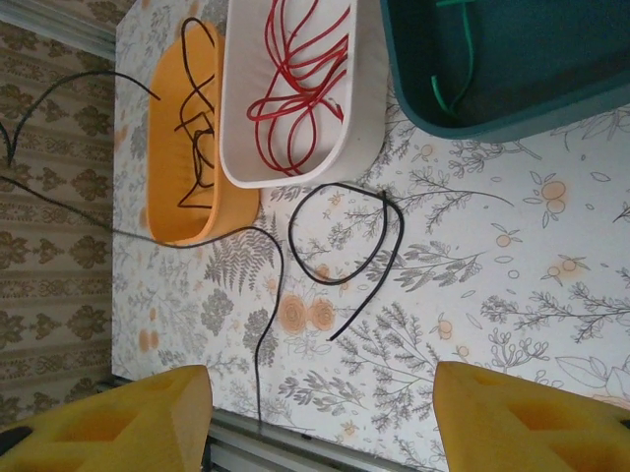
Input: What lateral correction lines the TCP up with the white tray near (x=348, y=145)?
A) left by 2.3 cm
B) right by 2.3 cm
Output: B)
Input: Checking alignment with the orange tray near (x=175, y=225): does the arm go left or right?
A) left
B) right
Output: A)
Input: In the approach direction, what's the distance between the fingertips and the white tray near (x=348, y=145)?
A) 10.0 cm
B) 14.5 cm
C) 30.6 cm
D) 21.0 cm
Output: D)
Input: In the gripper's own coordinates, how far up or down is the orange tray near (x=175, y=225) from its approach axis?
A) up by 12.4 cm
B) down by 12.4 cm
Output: B)
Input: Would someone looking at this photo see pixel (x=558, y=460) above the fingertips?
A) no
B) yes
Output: A)
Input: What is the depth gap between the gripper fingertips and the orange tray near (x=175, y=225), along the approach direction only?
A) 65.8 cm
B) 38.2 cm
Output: B)
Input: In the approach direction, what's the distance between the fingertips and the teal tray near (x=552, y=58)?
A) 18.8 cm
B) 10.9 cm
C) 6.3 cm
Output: A)
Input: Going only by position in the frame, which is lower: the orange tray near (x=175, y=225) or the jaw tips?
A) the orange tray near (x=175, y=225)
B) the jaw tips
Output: B)
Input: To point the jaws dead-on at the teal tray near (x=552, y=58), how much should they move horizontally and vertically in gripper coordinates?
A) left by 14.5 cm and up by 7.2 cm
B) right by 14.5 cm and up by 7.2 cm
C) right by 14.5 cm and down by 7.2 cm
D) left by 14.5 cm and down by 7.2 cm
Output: B)
